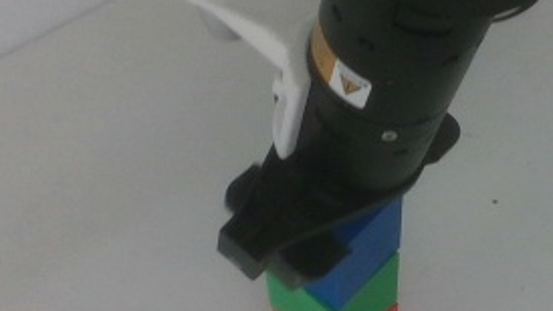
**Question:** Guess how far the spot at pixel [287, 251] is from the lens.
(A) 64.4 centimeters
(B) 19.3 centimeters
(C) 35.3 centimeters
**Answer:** C

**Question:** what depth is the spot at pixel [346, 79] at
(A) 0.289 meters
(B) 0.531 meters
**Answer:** A

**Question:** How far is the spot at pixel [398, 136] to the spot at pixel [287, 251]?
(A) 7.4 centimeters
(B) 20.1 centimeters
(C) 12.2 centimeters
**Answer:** A

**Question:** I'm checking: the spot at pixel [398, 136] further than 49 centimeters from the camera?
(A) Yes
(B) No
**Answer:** B

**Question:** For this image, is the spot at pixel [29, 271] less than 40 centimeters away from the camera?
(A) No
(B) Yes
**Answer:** A

